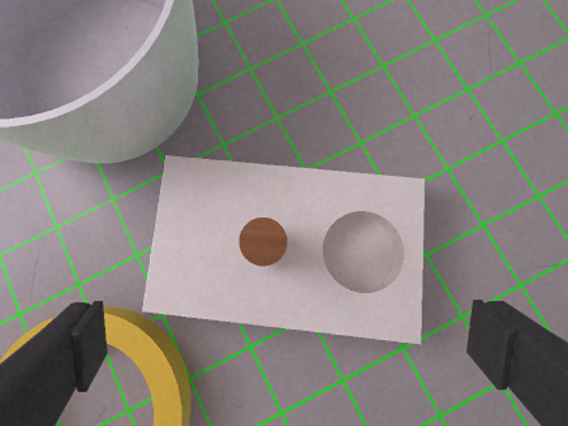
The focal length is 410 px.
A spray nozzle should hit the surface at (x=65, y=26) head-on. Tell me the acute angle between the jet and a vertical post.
Approximately 0°.
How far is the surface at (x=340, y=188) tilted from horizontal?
Approximately 0°.
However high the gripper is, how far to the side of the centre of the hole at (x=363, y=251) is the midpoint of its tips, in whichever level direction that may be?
Approximately 4.9 centimetres.
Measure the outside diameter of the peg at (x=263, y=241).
Approximately 2.0 centimetres.
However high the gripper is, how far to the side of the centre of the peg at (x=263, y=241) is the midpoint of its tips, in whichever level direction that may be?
Approximately 2.6 centimetres.
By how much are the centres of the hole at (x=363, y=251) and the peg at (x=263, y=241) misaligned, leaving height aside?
Approximately 5.2 centimetres.
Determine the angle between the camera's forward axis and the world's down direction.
Approximately 7°.
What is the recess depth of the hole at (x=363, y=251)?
Approximately 1.7 centimetres.
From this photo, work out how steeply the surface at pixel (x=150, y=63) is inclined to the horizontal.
Approximately 89°.
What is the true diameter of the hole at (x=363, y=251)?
Approximately 4.2 centimetres.
